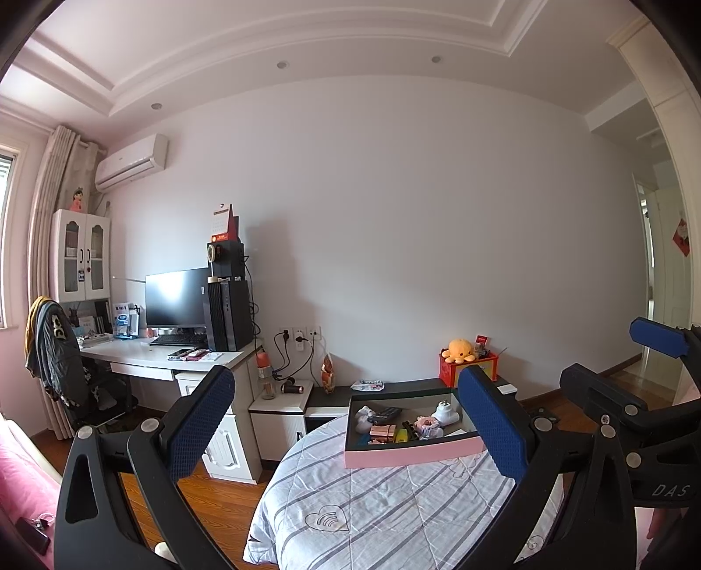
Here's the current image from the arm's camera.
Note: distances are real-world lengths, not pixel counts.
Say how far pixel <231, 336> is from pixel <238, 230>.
Roughly 0.61 meters.
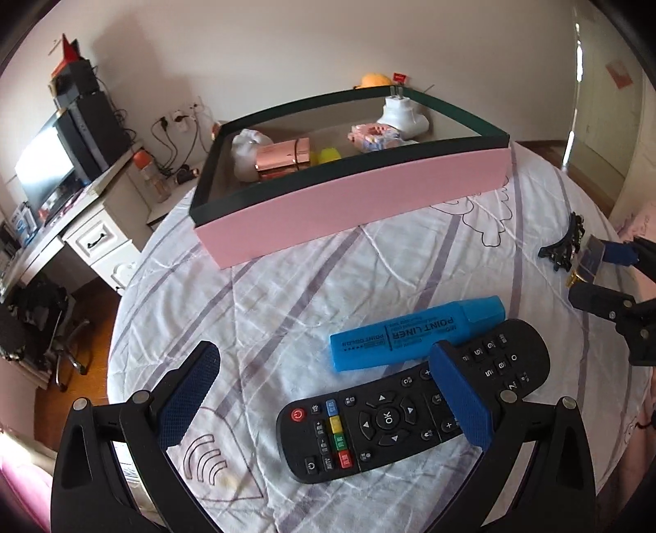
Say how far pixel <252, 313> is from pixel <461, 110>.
Roughly 0.29 meters.
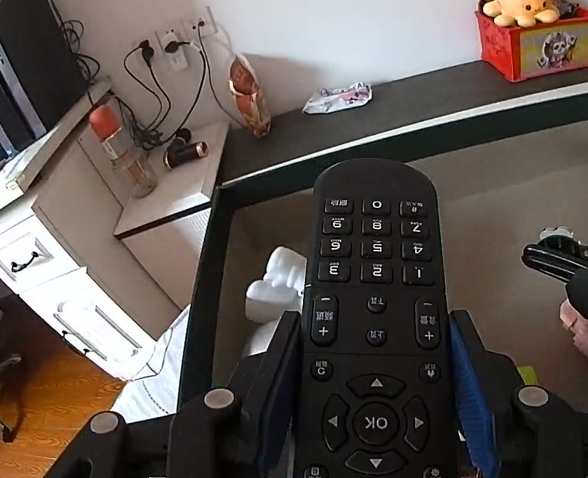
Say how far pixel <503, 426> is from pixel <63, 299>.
Roughly 1.05 meters.
